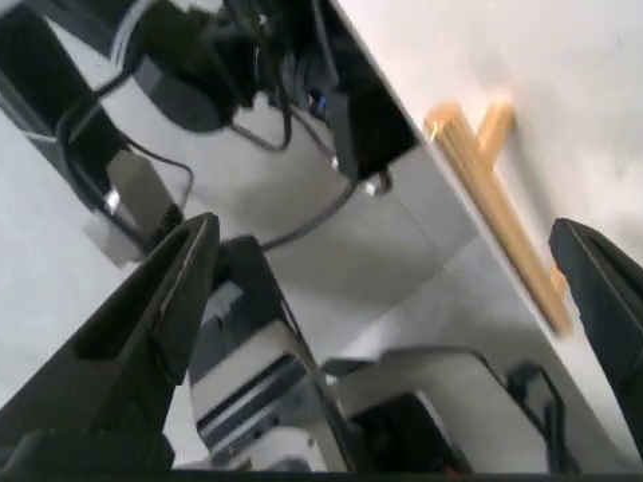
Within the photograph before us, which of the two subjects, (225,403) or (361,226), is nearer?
(225,403)

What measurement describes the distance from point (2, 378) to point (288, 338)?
67.6 cm

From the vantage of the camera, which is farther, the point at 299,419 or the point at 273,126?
the point at 273,126

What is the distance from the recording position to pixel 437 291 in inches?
37.39

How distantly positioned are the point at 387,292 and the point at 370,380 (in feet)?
0.751

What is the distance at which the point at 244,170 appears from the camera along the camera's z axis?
74.6cm

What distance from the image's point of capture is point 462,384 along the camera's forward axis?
2.590 feet

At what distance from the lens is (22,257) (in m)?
0.770

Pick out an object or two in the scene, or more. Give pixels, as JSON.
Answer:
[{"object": "handle", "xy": [498, 201]}]

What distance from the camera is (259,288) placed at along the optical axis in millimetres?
665

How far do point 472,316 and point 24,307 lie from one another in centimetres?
82.8

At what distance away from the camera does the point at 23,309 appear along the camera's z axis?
2.692 feet

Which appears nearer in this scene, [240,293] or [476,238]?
[240,293]

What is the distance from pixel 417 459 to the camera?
0.722 meters

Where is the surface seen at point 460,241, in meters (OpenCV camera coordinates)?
(0.305, 0.001, 0.945)

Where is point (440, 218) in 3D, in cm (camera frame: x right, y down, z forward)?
(24.6, -4.6, 89.6)

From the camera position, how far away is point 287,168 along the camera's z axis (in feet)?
2.478

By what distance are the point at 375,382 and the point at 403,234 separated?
0.297m
